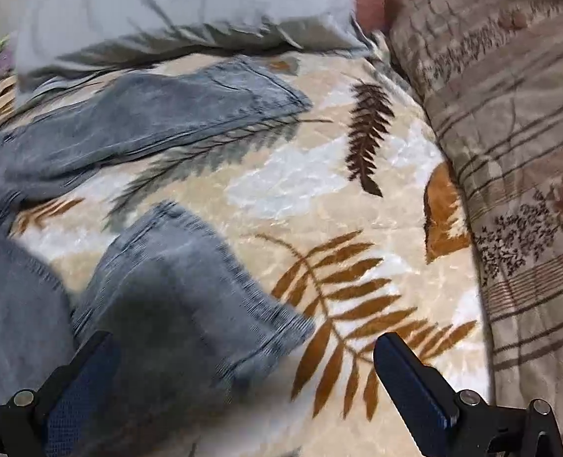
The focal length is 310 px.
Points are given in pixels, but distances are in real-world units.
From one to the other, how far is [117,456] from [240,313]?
13.5 cm

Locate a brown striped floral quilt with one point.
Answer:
(537, 178)

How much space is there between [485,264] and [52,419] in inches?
11.90

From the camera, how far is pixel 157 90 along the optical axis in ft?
0.98

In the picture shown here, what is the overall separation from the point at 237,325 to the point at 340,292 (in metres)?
0.08

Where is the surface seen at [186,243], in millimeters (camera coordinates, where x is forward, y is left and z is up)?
(211, 68, -11)

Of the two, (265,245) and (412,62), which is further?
(412,62)

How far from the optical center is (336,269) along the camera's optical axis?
0.747 ft

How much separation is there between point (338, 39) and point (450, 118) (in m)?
0.23

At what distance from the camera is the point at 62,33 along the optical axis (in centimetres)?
32.2

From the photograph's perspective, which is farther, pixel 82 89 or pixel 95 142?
pixel 82 89

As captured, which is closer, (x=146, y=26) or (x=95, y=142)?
(x=95, y=142)

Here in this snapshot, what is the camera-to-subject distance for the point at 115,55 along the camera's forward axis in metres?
0.38

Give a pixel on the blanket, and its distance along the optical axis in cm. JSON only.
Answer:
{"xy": [337, 211], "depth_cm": 26.1}

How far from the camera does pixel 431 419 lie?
65mm

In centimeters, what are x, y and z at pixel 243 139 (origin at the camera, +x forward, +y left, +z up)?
(31.2, 3.9, 9.5)

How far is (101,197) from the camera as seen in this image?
0.26 m

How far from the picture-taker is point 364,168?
11.65 inches

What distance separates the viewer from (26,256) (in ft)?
0.63
